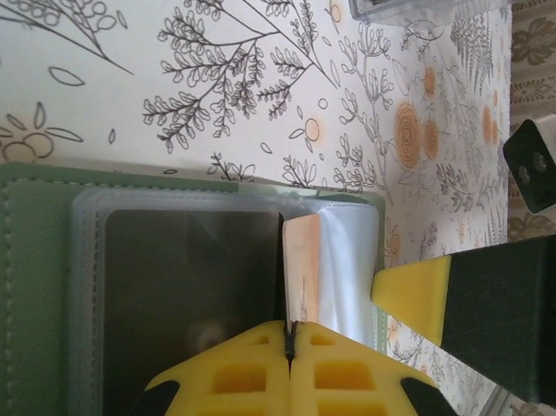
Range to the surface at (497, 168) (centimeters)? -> 41.1 cm.
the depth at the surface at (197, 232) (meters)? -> 0.094 m.
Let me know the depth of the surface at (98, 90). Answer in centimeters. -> 7.9 cm.
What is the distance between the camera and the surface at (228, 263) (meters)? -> 0.102 m.
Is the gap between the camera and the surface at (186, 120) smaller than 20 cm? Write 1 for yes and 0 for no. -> 1
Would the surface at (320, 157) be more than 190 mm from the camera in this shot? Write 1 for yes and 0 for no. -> 0
